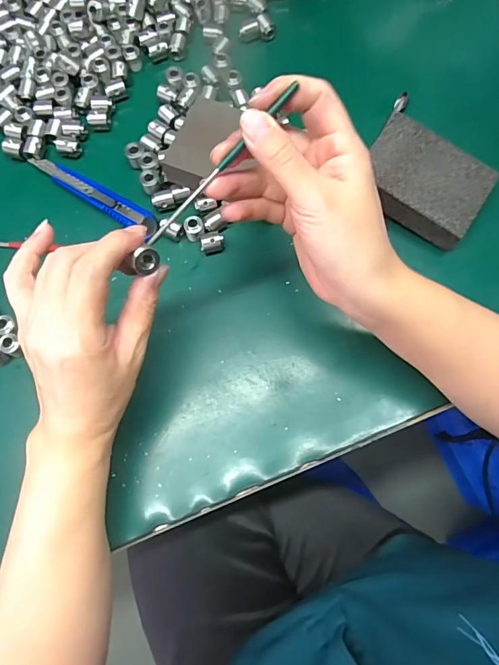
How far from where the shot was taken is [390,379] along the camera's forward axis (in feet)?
1.085

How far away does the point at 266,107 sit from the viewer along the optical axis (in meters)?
0.226

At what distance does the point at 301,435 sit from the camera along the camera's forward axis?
324 mm

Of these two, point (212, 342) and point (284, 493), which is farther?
point (284, 493)

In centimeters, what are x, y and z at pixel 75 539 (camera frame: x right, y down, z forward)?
(-10.3, 12.3, 25.9)

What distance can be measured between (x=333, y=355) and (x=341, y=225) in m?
0.131

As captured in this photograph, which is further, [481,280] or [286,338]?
[481,280]

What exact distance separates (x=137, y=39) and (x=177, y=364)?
0.302m

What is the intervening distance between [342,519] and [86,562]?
0.880 ft

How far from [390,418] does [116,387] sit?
7.77 inches

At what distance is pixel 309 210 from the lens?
22.9 cm

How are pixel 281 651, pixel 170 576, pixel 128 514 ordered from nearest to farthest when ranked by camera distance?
1. pixel 281 651
2. pixel 128 514
3. pixel 170 576

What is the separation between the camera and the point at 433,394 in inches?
12.45

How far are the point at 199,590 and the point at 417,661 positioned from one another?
0.205 metres

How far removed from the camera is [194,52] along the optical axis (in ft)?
1.320

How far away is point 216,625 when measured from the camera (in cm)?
36.5

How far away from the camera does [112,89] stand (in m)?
0.388

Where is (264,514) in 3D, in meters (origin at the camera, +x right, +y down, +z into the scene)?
(0.014, 0.174, 0.416)

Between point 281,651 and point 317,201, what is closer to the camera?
point 317,201

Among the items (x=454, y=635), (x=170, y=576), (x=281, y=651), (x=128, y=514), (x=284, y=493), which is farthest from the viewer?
(x=284, y=493)

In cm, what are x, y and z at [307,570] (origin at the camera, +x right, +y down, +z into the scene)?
(5.6, 22.9, 42.0)

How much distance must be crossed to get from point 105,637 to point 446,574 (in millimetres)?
218

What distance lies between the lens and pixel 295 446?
12.67 inches
